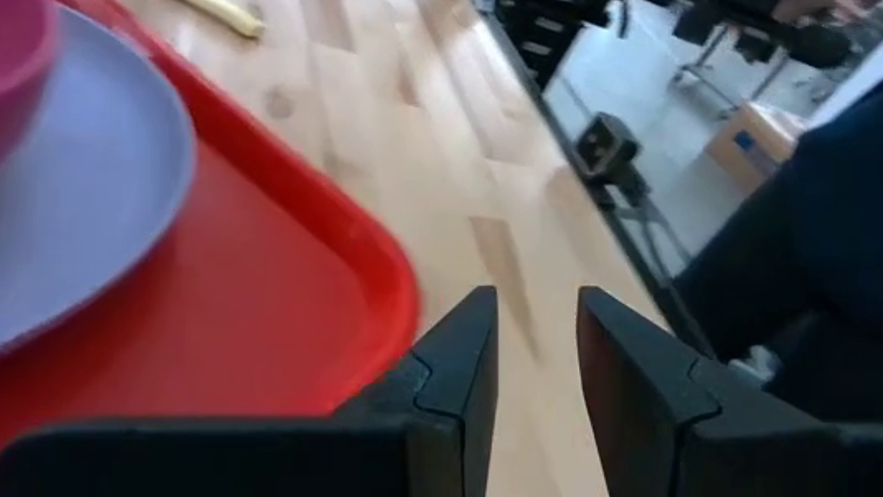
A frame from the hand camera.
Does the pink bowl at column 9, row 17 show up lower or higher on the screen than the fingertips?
higher
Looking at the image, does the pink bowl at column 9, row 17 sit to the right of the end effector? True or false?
false
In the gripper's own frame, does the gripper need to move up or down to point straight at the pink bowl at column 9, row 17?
up
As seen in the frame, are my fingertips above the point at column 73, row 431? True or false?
true
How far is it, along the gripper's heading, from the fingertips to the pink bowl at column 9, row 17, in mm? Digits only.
133
